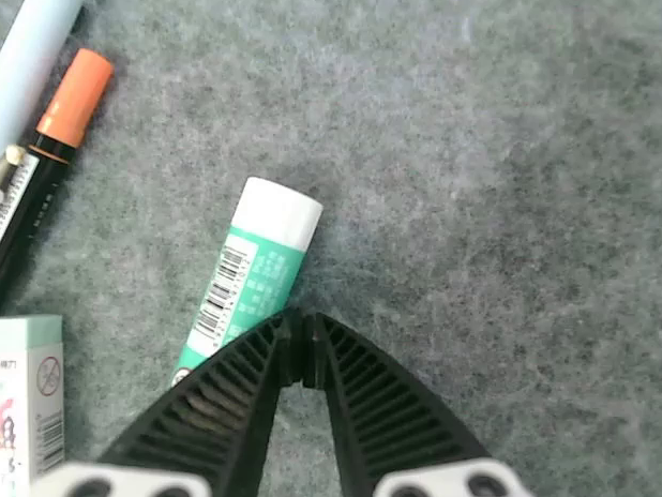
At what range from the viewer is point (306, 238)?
0.124 metres

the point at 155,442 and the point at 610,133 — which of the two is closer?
the point at 155,442

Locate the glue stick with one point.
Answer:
(252, 272)

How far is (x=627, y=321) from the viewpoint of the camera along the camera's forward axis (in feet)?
0.405

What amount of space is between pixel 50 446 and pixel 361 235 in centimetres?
9.9

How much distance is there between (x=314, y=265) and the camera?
133 mm

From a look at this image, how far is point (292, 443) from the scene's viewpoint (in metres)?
0.129

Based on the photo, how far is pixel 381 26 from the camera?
0.136 metres

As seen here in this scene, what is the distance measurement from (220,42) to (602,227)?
11.7 centimetres

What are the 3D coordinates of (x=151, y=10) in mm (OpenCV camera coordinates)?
(-52, -69, 142)

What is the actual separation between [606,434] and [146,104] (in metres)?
0.153

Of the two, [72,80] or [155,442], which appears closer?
[155,442]

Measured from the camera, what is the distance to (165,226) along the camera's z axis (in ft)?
0.449

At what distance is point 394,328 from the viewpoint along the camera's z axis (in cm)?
12.9

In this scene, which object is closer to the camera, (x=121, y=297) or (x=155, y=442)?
(x=155, y=442)

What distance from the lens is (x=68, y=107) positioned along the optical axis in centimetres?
13.3

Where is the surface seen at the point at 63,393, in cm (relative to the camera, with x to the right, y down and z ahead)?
(-7.4, 4.0, 13.6)

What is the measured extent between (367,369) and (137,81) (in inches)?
4.10
